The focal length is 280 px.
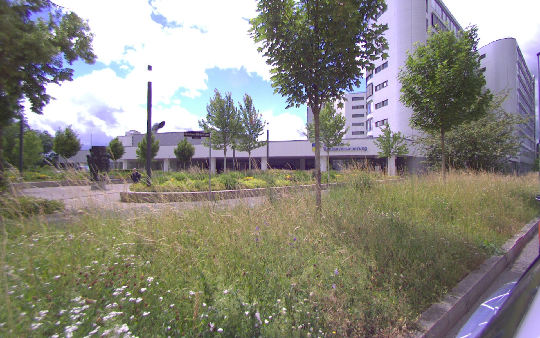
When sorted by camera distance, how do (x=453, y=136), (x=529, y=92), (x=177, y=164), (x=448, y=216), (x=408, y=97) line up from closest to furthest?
(x=448, y=216)
(x=408, y=97)
(x=453, y=136)
(x=177, y=164)
(x=529, y=92)

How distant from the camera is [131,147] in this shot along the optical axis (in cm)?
5435

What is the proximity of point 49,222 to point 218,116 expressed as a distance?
15.3 metres

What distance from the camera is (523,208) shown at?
7449 millimetres

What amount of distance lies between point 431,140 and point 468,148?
7.79ft

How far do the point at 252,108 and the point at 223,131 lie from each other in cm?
465

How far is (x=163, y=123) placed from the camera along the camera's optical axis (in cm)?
6636

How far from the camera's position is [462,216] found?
6.45 meters

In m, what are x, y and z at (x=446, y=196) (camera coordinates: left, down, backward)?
(-4.42, 0.72, -6.85)

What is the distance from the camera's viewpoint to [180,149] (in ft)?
136

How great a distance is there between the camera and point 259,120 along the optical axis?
76.4 feet

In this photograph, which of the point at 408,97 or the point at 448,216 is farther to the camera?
the point at 408,97

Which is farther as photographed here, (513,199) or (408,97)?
(408,97)

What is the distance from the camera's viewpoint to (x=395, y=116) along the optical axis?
47.2 m

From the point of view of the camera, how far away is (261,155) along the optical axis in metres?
46.0

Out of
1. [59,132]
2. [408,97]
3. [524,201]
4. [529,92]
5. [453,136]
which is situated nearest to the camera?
[524,201]

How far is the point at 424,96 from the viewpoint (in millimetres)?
11862

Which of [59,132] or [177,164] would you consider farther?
[177,164]

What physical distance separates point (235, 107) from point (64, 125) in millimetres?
22612

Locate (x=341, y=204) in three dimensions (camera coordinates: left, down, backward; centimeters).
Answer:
(-184, 91, -689)

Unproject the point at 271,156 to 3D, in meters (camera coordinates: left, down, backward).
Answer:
(-0.86, -1.58, -47.53)

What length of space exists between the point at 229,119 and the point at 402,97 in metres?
11.2

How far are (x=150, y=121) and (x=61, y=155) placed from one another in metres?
24.5
